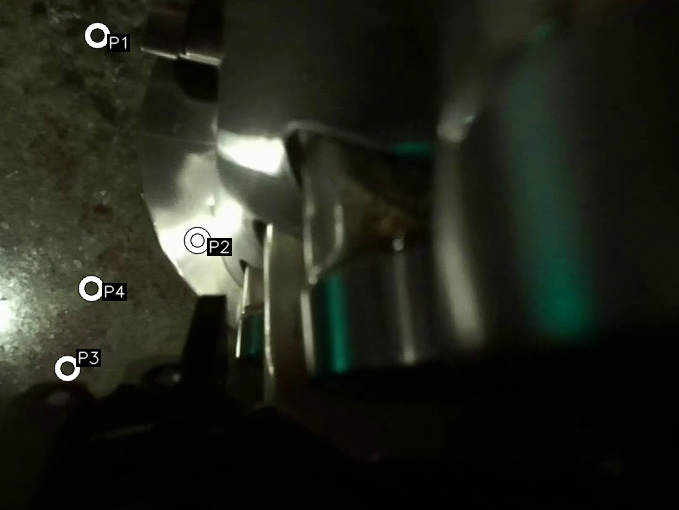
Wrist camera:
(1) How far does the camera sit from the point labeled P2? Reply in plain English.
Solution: Maybe 24.6 cm.
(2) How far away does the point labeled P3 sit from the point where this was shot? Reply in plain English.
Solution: 24.5 cm from the camera.
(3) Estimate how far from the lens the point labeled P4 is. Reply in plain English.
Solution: 25.2 cm, roughly.
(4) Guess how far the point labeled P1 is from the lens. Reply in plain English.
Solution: 26.9 cm or so.
